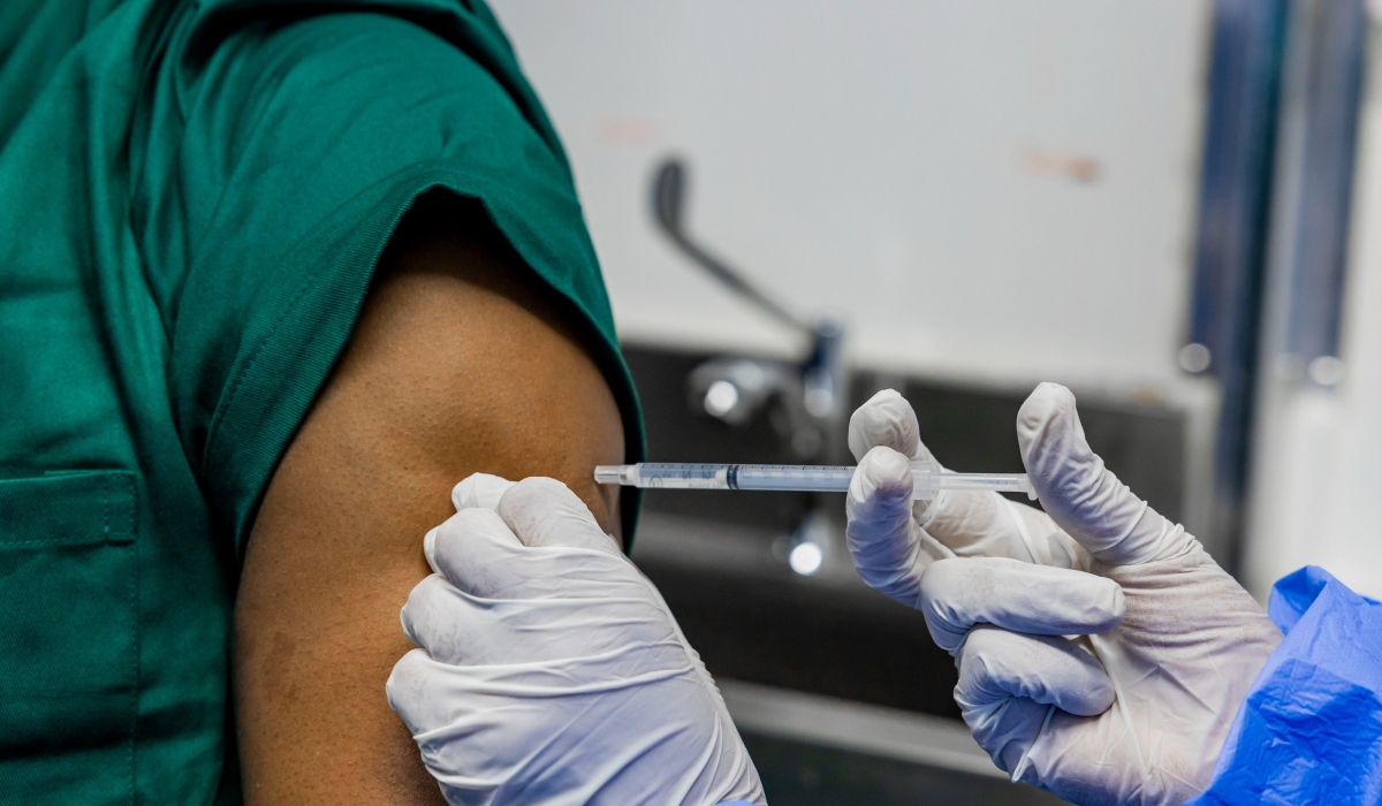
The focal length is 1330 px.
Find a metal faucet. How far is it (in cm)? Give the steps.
Pixel: (760, 377)
Opposite edges: (655, 174), (827, 454)
Size in pixels = sqrt((827 - 655)^2 + (454 - 174)^2) = 329 px
Actual size: about 22.5 cm
Distance = focal length * actual size / size in pixels = 1330 * 22.5 / 329 = 91.0 cm
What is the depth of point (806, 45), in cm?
105.0
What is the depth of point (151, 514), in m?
0.411
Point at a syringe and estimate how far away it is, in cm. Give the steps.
Pixel: (799, 479)
Opposite edges: (595, 474), (1031, 487)
Size in pixels = sqrt((1031 - 595)^2 + (487 - 474)^2) = 436 px
Actual size: about 13.8 cm
Distance = focal length * actual size / size in pixels = 1330 * 13.8 / 436 = 42.1 cm
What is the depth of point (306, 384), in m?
0.401
